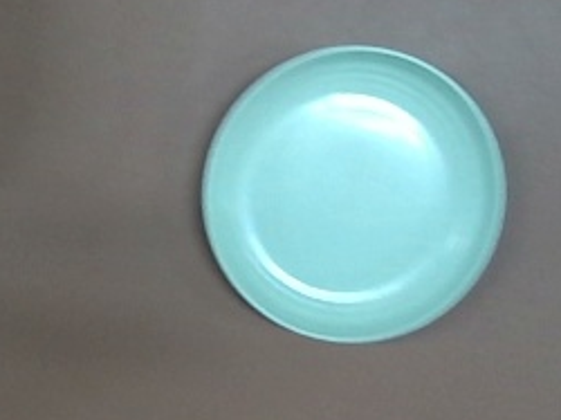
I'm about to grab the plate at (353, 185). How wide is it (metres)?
0.199 metres
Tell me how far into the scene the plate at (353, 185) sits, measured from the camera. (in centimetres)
58.8 centimetres
